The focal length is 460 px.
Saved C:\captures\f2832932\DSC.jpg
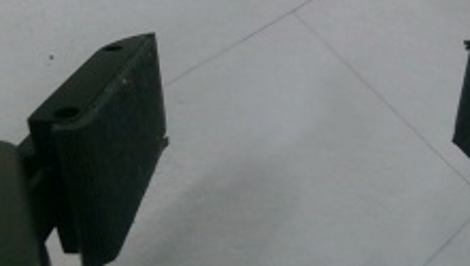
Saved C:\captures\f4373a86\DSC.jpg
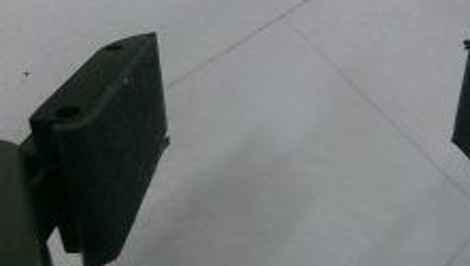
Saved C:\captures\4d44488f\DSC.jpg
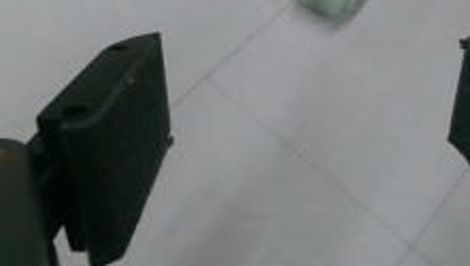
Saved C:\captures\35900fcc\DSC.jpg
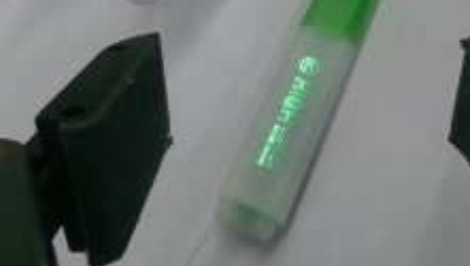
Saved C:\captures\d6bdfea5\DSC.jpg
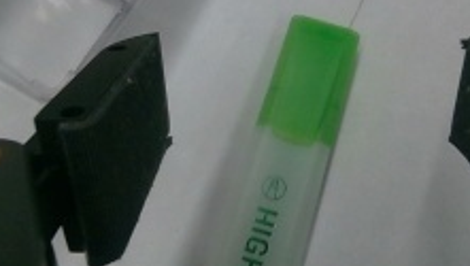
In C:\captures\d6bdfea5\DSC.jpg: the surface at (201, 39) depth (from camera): 0.162m
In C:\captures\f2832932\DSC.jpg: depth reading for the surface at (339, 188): 0.138m
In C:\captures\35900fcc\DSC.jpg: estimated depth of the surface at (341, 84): 0.182m
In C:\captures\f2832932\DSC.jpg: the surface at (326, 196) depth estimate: 0.137m
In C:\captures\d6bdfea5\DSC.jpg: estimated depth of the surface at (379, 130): 0.148m
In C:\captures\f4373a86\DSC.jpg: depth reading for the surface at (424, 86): 0.147m
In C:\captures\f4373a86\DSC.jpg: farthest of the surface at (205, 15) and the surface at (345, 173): The surface at (205, 15)
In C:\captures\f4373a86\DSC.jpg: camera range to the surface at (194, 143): 0.139m
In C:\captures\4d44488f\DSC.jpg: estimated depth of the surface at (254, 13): 0.185m
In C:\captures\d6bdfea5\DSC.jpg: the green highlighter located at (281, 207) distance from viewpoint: 0.132m
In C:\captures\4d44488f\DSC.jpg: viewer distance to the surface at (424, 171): 0.154m
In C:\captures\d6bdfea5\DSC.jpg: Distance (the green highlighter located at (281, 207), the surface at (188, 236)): 0.033m
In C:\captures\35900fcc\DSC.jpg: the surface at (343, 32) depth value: 0.175m
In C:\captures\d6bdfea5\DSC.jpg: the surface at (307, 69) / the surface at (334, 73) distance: 0.009m
